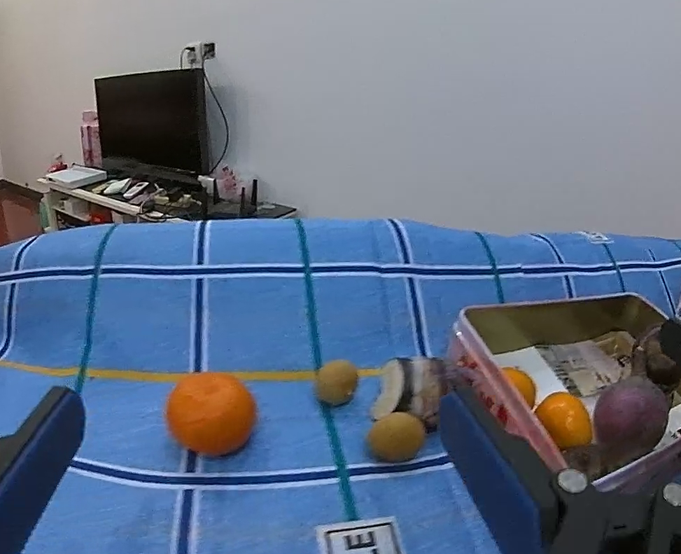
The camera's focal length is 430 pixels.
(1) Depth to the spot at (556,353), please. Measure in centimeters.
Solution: around 31.0cm
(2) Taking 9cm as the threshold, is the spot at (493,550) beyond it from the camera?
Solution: yes
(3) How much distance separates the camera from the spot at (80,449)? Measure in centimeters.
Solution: around 18.5cm
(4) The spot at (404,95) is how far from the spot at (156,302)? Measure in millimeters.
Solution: around 1225mm
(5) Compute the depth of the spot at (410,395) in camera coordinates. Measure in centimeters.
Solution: around 22.7cm
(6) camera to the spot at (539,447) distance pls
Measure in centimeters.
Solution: around 17.7cm
